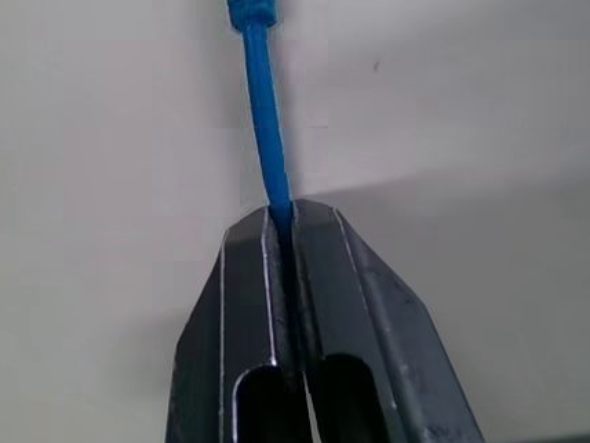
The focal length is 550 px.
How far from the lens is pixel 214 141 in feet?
0.37

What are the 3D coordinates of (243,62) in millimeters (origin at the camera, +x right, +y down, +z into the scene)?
(-11, -33, 113)

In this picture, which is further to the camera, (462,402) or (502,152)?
(502,152)

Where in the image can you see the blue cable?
(265, 112)

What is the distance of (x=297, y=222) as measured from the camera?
0.08m

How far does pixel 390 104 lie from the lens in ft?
0.34

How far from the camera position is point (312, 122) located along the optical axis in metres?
0.11

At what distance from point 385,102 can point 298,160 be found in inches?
0.78

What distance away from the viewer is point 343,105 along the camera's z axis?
4.19 inches

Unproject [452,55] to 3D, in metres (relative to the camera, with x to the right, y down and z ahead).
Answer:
(0.029, -0.031, 0.102)

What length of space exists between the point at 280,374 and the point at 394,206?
48mm

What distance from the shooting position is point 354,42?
107mm

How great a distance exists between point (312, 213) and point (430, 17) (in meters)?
0.05

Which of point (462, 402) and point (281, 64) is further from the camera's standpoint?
point (281, 64)

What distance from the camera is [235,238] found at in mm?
83

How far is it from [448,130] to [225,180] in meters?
0.04

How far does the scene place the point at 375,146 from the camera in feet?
0.34

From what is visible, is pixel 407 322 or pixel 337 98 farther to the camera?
pixel 337 98
